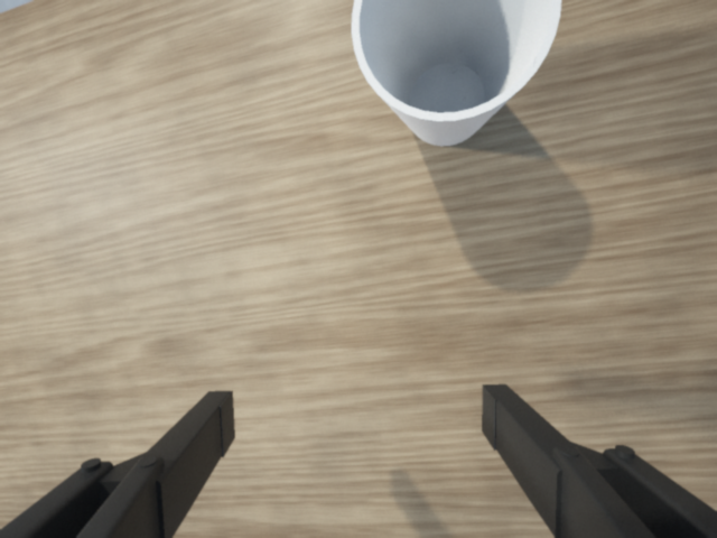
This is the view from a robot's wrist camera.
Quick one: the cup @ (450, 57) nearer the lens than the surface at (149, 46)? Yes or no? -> Yes
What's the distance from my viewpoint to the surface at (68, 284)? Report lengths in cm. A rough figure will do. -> 34 centimeters
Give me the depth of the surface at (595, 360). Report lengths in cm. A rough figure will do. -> 26 centimeters
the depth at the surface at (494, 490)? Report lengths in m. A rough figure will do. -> 0.28 meters
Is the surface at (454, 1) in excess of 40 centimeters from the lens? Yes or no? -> No
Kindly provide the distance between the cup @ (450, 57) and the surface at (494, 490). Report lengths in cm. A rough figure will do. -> 30 centimeters
